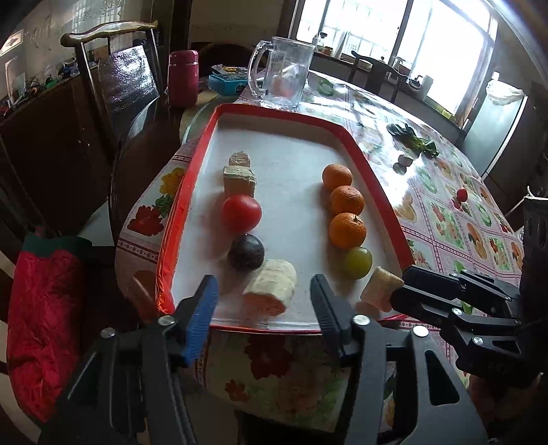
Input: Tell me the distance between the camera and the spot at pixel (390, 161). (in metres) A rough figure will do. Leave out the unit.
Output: 0.33
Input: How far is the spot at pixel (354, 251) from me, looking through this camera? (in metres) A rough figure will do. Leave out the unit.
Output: 0.16
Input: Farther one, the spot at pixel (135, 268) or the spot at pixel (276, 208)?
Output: spot at pixel (276, 208)
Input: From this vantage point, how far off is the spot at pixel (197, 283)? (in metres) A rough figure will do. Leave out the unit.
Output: 0.14
